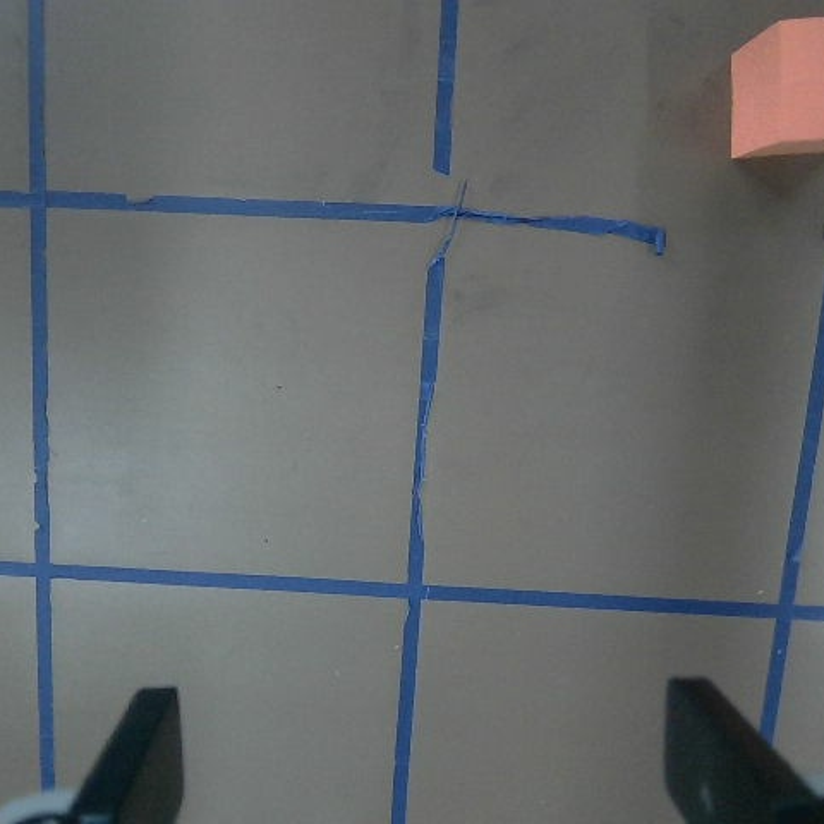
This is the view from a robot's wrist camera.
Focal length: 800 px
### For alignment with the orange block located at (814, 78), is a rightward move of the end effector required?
yes

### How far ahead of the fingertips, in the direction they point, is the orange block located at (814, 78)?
26.9 centimetres

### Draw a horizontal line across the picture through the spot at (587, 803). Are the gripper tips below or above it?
above

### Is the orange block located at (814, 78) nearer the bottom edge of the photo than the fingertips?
no

